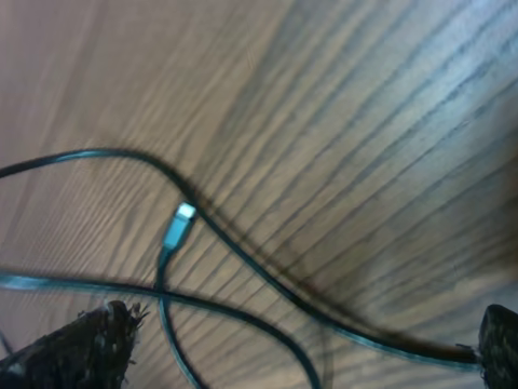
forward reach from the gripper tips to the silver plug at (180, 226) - 0.088 m.
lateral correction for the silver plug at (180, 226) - Left.
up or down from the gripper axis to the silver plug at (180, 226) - Down.
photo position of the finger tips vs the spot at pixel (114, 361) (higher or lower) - Higher.
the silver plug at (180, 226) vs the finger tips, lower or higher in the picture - Higher.
